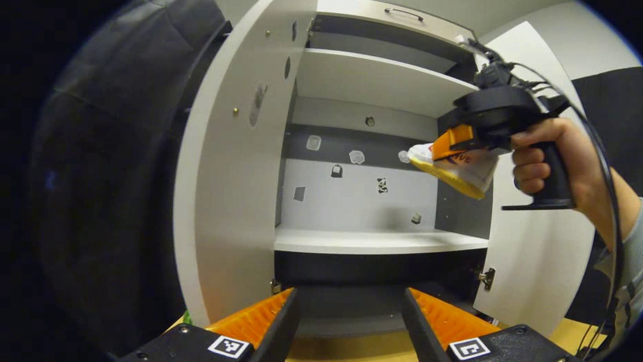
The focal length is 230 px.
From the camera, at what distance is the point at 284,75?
27.9cm

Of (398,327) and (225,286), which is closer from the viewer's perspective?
(225,286)

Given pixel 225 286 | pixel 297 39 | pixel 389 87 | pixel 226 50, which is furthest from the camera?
pixel 389 87

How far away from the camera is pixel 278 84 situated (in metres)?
0.256

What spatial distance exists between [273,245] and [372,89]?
513mm

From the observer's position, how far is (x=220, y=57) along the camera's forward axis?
0.108 meters

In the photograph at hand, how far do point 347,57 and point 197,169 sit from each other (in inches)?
18.28

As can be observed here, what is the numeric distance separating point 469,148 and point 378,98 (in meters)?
0.459

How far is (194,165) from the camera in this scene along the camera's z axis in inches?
3.91

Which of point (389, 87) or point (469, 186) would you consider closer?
point (469, 186)

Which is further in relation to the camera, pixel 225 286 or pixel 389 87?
pixel 389 87

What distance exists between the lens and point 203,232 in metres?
0.107

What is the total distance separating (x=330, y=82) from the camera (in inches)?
21.72

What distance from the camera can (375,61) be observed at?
16.86 inches

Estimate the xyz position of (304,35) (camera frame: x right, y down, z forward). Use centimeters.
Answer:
(-4.8, -32.8, 34.9)

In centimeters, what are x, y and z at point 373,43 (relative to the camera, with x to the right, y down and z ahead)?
(13.4, -46.8, 52.6)

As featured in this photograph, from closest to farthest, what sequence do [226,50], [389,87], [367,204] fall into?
[226,50], [389,87], [367,204]

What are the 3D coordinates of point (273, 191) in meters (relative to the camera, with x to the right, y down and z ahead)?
(-0.072, 0.016, 0.326)

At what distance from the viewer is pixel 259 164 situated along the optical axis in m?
0.229

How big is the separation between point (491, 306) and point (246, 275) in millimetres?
499

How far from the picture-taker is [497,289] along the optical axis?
30.4cm

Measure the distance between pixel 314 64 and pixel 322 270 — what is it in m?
0.611

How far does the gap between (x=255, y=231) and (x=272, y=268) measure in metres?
0.129
